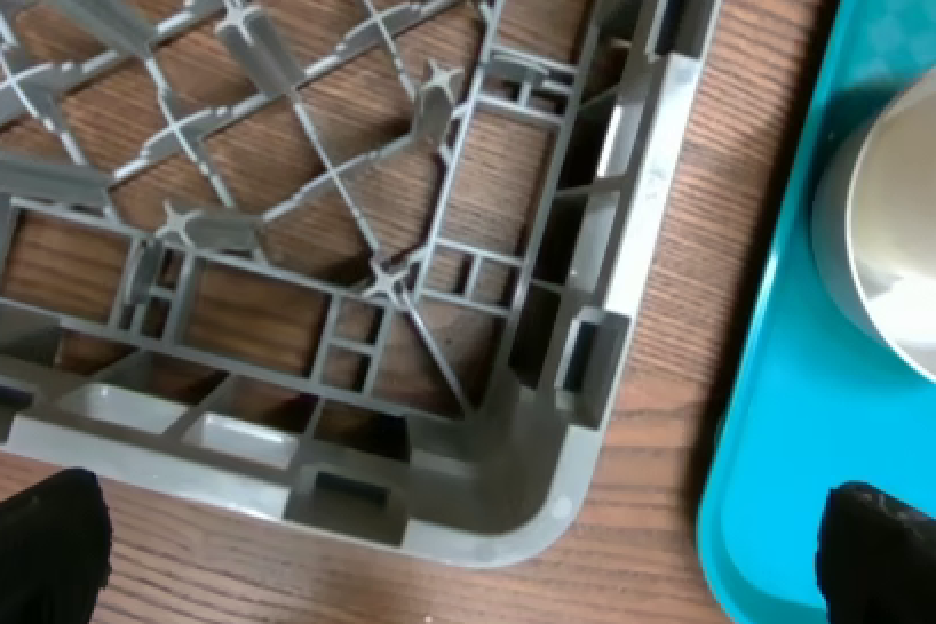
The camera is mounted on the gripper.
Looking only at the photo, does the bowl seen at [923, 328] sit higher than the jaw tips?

Yes.

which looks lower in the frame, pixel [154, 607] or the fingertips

Pixel [154, 607] is lower in the frame.

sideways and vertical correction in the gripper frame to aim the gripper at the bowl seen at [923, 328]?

Move 177 mm right and 81 mm down.

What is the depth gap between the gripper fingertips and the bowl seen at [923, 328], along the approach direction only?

174 mm from the fingertips.

